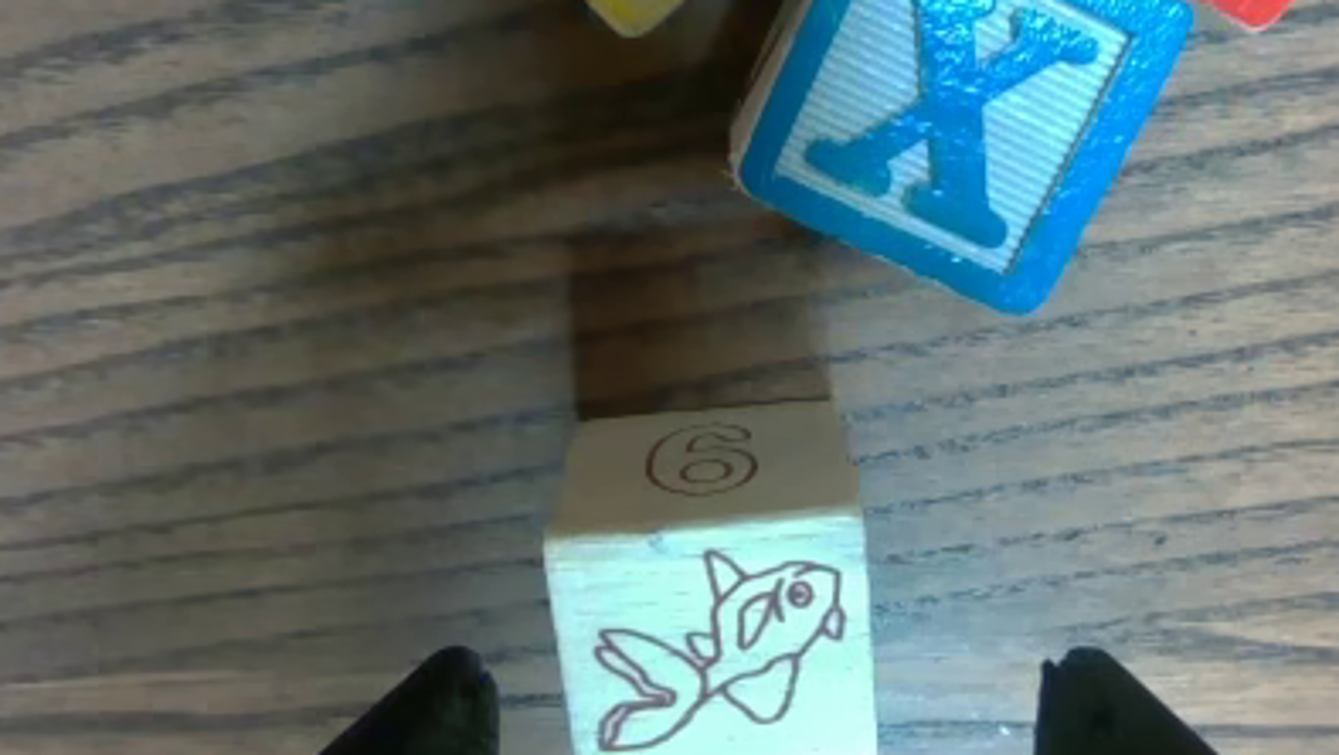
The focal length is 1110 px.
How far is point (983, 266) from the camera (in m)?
0.096
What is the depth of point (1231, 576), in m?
0.139
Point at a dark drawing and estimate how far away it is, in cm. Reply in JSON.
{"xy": [776, 607], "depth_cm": 10.5}
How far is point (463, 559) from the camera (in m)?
0.136
